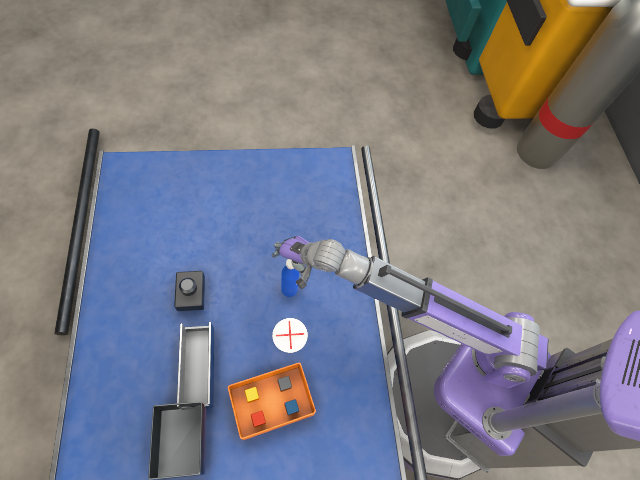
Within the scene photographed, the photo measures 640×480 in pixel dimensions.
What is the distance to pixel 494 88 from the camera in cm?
287.0

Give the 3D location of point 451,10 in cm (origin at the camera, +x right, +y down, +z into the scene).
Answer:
(87.0, -151.9, 304.8)

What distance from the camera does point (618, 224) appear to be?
272.9 cm

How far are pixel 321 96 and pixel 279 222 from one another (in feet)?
5.324

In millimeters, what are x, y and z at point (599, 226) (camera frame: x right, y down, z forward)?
(1646, -79, 2711)

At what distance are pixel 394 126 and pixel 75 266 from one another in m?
1.998

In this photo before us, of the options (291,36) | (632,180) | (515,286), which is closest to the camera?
(515,286)

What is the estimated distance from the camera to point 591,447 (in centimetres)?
119.4

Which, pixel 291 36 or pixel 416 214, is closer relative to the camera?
pixel 416 214

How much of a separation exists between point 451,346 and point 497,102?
1.624 meters

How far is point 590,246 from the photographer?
2643 millimetres

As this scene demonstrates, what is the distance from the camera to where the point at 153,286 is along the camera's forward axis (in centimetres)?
149.0

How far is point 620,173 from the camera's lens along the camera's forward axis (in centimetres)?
290.9

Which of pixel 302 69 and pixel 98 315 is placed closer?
pixel 98 315

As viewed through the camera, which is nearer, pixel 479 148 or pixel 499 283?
pixel 499 283

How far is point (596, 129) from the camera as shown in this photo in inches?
120.64

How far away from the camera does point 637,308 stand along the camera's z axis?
248.8 centimetres

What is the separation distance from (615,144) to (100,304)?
3.169 m

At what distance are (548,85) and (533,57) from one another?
0.245 meters

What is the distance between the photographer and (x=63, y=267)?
2.327m

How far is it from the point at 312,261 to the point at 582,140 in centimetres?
263.0

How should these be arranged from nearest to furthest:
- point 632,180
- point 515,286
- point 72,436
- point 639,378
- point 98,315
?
point 639,378, point 72,436, point 98,315, point 515,286, point 632,180

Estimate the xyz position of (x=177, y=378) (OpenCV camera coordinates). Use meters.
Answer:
(-0.423, 0.411, 1.368)
